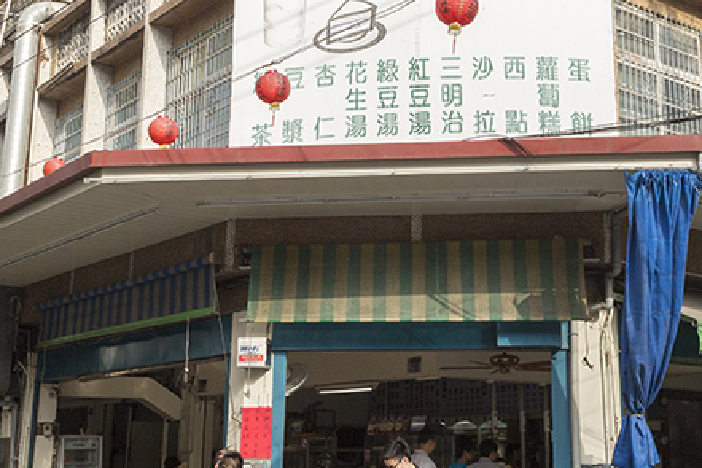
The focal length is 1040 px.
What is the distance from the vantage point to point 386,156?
30.7 ft

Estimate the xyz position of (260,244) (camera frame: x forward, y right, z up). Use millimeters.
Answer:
(11168, -956, -107)

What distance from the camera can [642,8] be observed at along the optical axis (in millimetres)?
13319

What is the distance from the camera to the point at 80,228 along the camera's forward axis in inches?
479

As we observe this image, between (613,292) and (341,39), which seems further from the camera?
(341,39)

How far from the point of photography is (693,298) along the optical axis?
11.5 metres

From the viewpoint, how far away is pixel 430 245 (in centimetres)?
1093

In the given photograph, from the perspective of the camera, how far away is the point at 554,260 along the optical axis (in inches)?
421

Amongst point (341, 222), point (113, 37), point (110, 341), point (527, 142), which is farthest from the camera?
point (113, 37)

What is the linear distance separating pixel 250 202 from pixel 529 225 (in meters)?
2.92

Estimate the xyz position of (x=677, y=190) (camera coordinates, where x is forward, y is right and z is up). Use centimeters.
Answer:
(939, 302, 40)

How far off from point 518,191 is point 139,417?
1193 cm

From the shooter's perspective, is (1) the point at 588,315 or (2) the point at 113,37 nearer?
(1) the point at 588,315

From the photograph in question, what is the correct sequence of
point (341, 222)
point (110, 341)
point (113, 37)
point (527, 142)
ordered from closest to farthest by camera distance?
1. point (527, 142)
2. point (341, 222)
3. point (110, 341)
4. point (113, 37)

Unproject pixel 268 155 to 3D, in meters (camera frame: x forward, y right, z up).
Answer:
(9.52, -0.75, 0.72)

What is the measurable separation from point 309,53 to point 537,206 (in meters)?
3.81

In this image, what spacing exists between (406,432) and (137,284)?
186 inches

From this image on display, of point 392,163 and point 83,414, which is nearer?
point 392,163

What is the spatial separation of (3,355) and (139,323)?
390cm

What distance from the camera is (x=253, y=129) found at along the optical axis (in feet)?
42.3

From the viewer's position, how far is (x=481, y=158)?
9.26m

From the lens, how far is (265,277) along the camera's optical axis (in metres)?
11.1

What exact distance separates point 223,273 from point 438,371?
4.09m
